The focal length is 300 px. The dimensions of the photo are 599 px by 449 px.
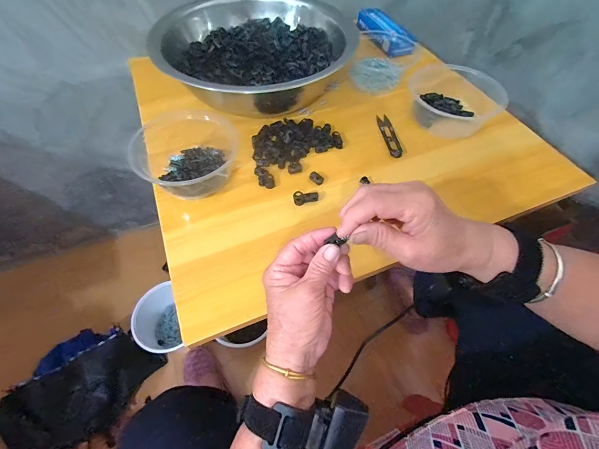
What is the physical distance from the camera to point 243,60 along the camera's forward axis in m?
0.567

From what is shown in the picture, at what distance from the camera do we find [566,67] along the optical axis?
659 millimetres

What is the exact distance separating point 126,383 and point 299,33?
0.856 metres

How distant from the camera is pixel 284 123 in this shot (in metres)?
0.488

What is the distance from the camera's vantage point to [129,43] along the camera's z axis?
0.572 m

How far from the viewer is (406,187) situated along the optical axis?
0.235m

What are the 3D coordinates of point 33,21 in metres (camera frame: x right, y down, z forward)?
(-0.454, -0.346, 0.509)

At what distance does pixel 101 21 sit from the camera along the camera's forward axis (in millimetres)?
535

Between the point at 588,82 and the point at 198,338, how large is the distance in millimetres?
902

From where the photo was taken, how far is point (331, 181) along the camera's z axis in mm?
428

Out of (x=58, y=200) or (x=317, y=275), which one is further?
(x=58, y=200)

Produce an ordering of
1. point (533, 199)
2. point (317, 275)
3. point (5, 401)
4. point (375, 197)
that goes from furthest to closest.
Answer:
1. point (5, 401)
2. point (533, 199)
3. point (317, 275)
4. point (375, 197)

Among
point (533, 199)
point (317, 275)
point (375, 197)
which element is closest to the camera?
point (375, 197)

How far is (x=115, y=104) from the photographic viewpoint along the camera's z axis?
0.660m

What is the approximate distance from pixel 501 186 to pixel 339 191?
25.4 cm

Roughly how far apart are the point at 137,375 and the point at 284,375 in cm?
66.0

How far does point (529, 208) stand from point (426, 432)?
339 millimetres

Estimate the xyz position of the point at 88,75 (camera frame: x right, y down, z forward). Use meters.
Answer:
(-0.422, -0.299, 0.596)

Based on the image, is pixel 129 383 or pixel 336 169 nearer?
pixel 336 169

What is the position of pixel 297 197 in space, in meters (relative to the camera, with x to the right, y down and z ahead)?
(-0.002, -0.036, 0.396)

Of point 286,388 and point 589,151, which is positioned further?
point 589,151

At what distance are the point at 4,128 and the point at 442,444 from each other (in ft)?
2.966

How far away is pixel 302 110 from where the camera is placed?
49.7 cm
